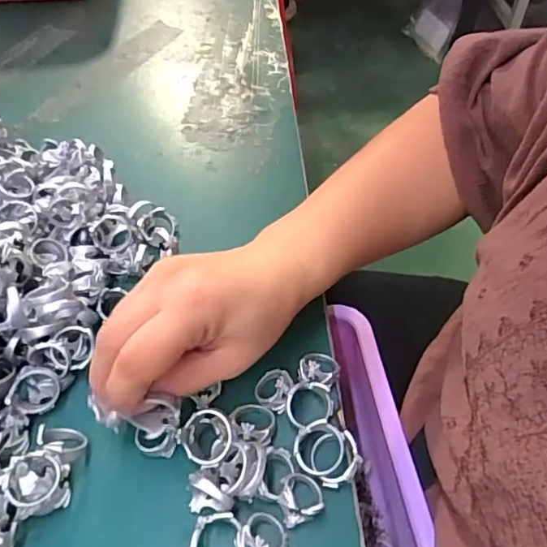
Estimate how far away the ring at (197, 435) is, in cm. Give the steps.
Edge pixels: (206, 408), (206, 467)
True span ≈ 3.0 cm
Span in pixels = 467 - 408 = 59 px
Focal length ≈ 510 px
Depth = focal length · true span / span in pixels = 510 · 3.0 / 59 = 25.9 cm
